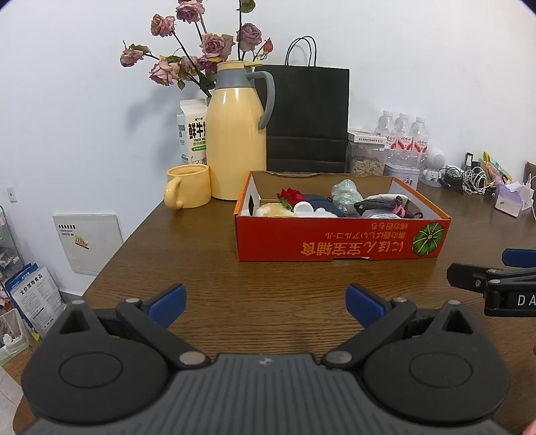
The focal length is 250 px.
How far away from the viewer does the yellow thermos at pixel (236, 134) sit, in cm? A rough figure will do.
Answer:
49
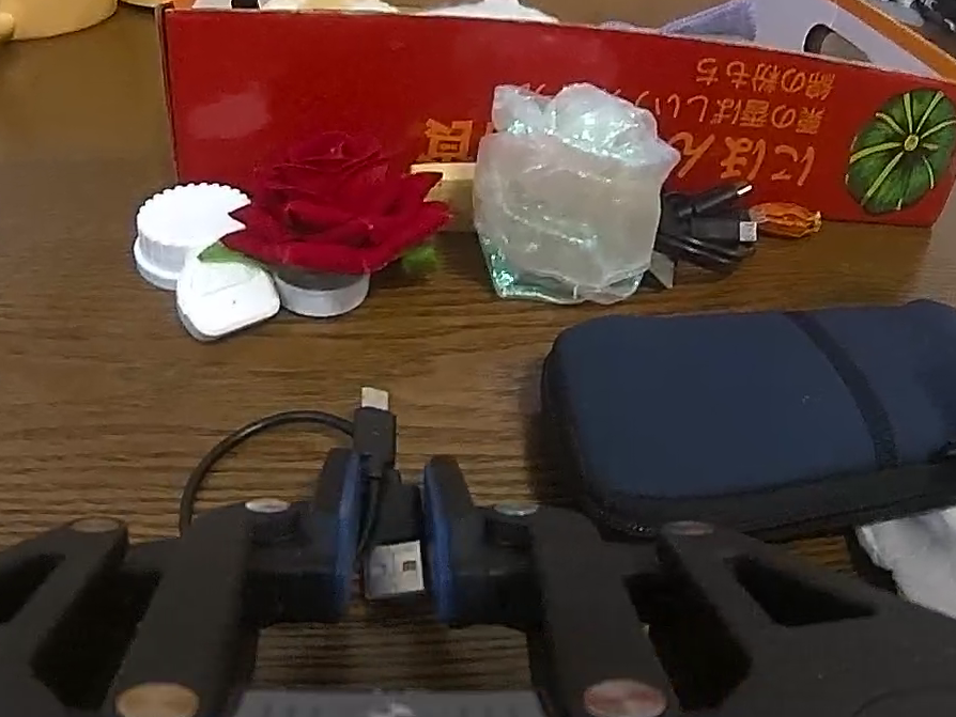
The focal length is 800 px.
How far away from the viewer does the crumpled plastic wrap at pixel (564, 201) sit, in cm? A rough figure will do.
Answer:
22
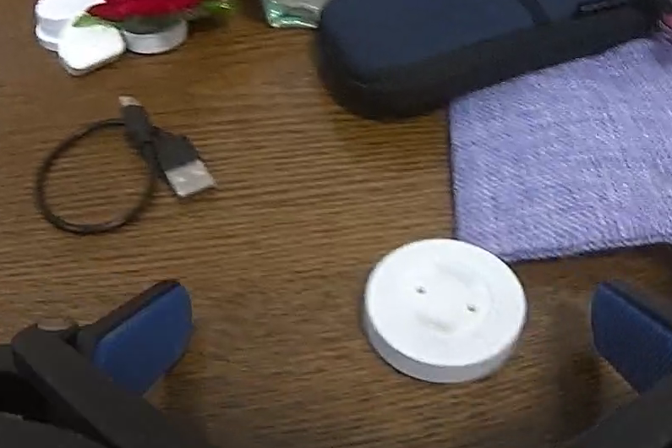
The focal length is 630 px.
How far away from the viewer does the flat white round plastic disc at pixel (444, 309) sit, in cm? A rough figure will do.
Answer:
15
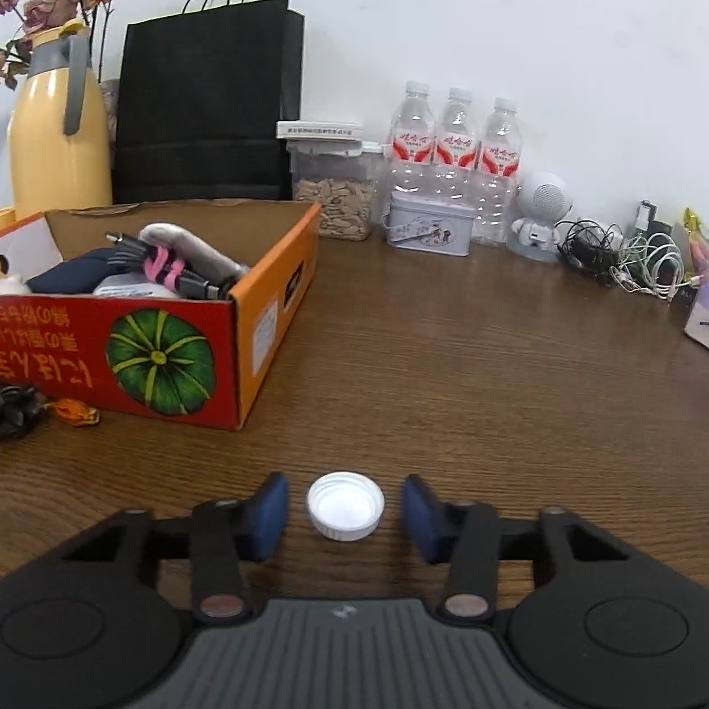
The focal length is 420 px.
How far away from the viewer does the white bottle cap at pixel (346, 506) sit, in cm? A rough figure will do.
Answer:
15
